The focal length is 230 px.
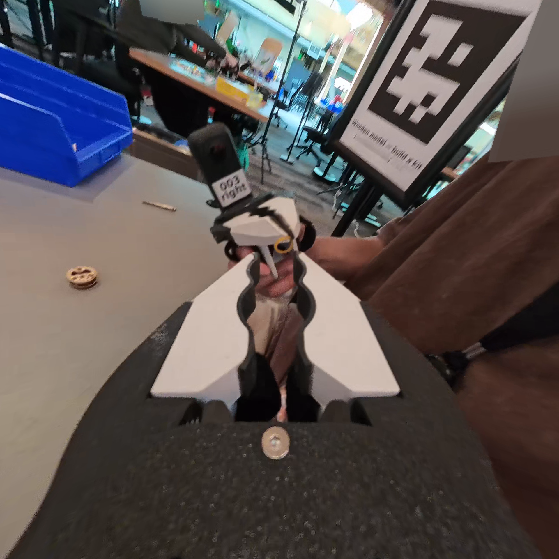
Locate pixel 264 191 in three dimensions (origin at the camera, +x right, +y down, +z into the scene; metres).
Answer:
(-0.152, -0.912, 2.419)

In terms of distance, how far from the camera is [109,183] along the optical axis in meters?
0.409

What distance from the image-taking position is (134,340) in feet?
0.783

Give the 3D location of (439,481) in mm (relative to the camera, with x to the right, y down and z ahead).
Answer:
(30, 38, 44)

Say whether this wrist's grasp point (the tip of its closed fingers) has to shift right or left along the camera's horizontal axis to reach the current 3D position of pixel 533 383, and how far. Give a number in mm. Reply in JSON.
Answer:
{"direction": "right", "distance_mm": 187}

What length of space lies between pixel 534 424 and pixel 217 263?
367mm

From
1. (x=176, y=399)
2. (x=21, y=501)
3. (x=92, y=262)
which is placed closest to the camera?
(x=176, y=399)

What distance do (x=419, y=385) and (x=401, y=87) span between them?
51.1 cm

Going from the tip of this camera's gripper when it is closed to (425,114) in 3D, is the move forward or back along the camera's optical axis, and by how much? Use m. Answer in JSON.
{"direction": "forward", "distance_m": 0.218}

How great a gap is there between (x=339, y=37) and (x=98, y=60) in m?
5.390

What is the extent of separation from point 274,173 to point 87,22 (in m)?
1.940

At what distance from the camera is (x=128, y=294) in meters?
0.273

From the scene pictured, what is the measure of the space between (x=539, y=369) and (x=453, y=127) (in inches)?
13.44

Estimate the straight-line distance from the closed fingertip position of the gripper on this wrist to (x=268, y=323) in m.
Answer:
0.210

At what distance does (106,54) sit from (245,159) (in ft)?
3.797

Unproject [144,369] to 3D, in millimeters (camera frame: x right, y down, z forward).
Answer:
(-39, 26, 69)

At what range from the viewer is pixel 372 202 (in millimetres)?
2813

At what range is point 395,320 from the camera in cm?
28.5

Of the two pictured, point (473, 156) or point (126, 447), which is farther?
point (473, 156)

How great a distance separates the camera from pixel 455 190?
287 mm

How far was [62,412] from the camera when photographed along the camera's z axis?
179 mm

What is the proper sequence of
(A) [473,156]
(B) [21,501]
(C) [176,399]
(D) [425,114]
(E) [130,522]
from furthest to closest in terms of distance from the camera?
(A) [473,156], (D) [425,114], (B) [21,501], (C) [176,399], (E) [130,522]

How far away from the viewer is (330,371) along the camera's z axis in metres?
0.069

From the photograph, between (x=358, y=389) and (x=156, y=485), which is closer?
(x=156, y=485)

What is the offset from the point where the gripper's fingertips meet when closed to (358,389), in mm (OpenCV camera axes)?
(22, 44, -89)

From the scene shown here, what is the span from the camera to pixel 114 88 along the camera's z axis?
1564mm

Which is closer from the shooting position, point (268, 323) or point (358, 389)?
point (358, 389)
